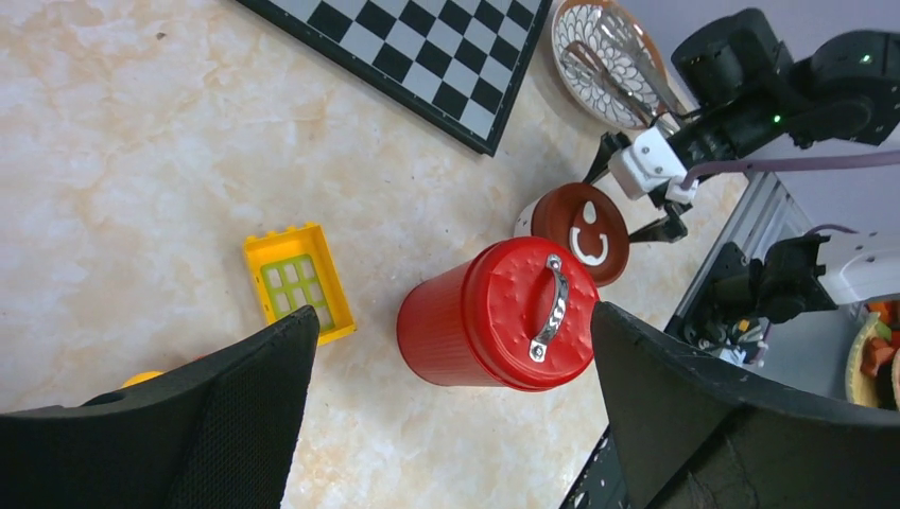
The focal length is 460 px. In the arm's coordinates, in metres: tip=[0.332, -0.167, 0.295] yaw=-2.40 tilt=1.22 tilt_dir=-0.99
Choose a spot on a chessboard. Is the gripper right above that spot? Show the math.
Chessboard: at (438, 52)
Spot straight below the gripper: (326, 368)
Offset right in the image: about 0.086 m
Offset up in the image: about 0.339 m
Image right, in the arm's axes = (cos(yaw), sin(yaw)) = (cos(-2.40), sin(-2.40)) = (-0.737, -0.675)
Image up, in the arm's axes = (-sin(yaw), cos(yaw)) = (0.675, -0.737)
Move = offset right * image right + offset up * image up = 0.086 * (-0.737, -0.675) + 0.339 * (0.675, -0.737) = (0.165, -0.308) m
Target = tip + move = (0.332, -0.167) + (0.165, -0.308) = (0.497, -0.475) m
Distance to move = sqrt(0.165^2 + (-0.308)^2) = 0.349 m
Lined up (within 0.02 m)? 0.349 >= 0.02, so no
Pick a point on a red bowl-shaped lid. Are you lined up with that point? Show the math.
Red bowl-shaped lid: at (511, 280)
Spot straight below the gripper: (326, 368)
Offset right in the image: about 0.093 m
Offset up in the image: about 0.051 m
Image right, in the arm's axes = (cos(yaw), sin(yaw)) = (cos(-2.40), sin(-2.40)) = (-0.737, -0.675)
Image up, in the arm's axes = (-sin(yaw), cos(yaw)) = (0.675, -0.737)
Move = offset right * image right + offset up * image up = 0.093 * (-0.737, -0.675) + 0.051 * (0.675, -0.737) = (-0.034, -0.100) m
Target = tip + move = (0.332, -0.167) + (-0.034, -0.100) = (0.298, -0.267) m
Distance to move = sqrt((-0.034)^2 + (-0.100)^2) = 0.106 m
Lined up (within 0.02 m)? 0.106 >= 0.02, so no
